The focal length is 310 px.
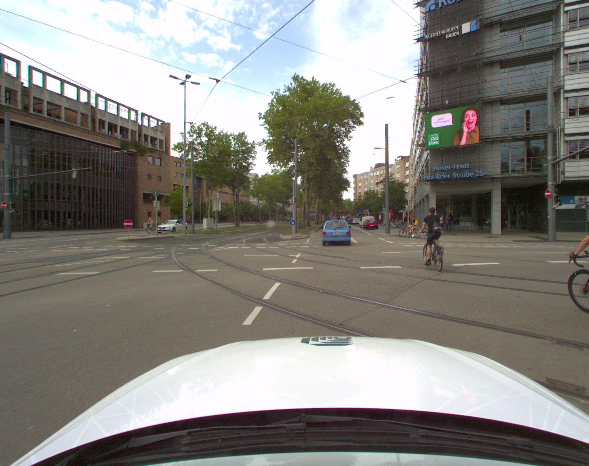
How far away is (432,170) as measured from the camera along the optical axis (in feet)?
91.1

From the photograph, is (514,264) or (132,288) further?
(514,264)

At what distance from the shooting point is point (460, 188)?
26422 mm

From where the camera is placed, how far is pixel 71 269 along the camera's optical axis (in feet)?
35.9

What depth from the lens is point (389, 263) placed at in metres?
10.6

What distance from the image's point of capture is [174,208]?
74682mm

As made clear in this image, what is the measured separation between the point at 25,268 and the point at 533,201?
35.4 m

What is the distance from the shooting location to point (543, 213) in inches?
990

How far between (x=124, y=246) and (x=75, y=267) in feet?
27.7

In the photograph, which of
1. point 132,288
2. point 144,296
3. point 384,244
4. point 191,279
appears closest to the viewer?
point 144,296

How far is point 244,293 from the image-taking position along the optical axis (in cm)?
682

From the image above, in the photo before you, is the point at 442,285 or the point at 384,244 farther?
the point at 384,244

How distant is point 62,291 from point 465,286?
9.04m

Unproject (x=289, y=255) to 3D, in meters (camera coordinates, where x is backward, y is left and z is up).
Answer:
(-13.66, 0.14, -0.95)

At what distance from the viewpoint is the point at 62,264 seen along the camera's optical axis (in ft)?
40.2

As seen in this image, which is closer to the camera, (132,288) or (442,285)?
(442,285)

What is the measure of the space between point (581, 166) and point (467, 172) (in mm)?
7742

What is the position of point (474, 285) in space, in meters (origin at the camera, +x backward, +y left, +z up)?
(-6.87, -4.16, -1.19)

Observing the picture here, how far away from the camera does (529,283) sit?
6.87m

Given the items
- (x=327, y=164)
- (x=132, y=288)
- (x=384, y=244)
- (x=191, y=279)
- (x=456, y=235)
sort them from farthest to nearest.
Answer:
1. (x=327, y=164)
2. (x=456, y=235)
3. (x=384, y=244)
4. (x=191, y=279)
5. (x=132, y=288)

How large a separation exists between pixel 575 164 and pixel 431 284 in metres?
23.7

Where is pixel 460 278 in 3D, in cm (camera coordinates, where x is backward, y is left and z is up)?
(-765, -426, -116)

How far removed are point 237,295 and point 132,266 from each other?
6.36 m
